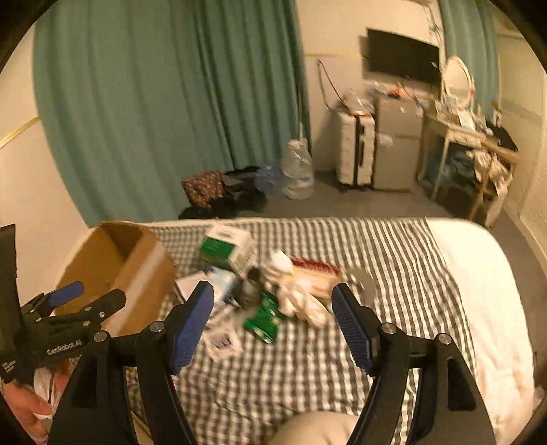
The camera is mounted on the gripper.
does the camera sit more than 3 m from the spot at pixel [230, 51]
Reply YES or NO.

NO

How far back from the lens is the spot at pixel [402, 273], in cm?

36.5

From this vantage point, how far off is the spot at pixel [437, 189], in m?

1.401

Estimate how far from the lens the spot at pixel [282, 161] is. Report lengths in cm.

154.6

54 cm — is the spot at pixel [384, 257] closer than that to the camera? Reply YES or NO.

YES

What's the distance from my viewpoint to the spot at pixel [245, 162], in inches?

82.9

